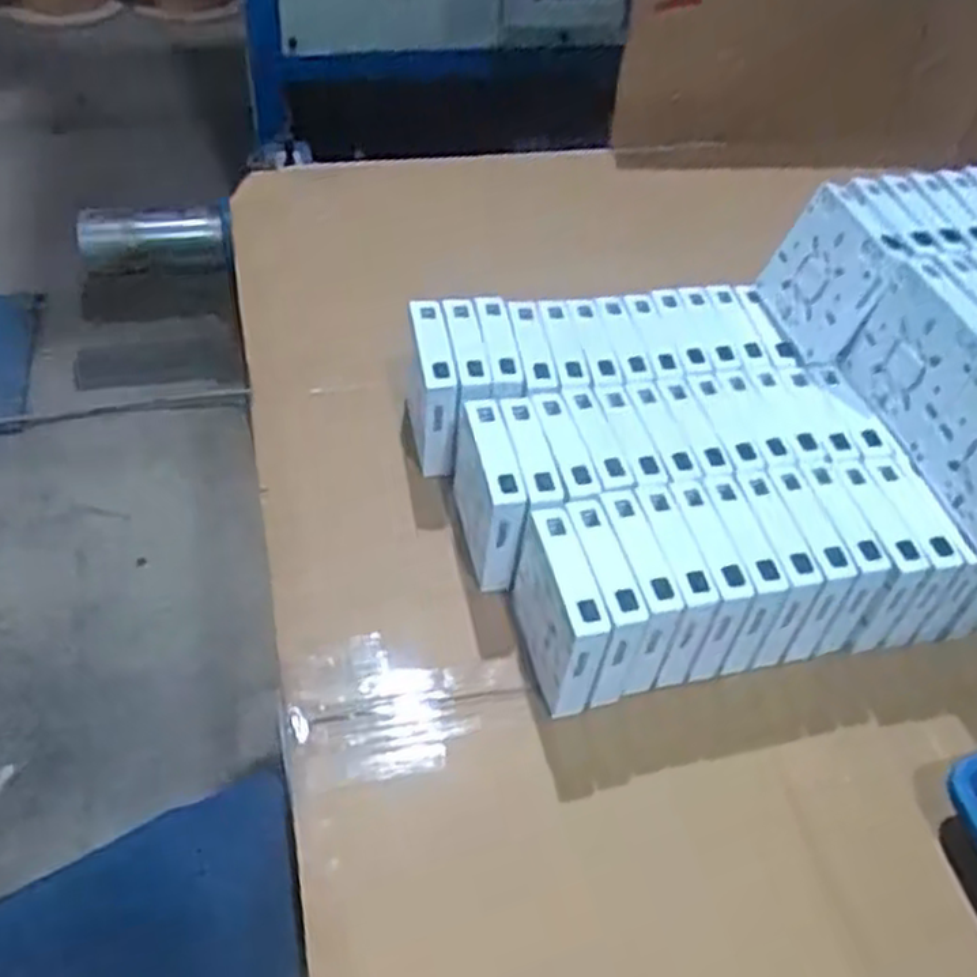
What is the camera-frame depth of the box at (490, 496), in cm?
61.2
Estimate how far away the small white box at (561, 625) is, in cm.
56.1
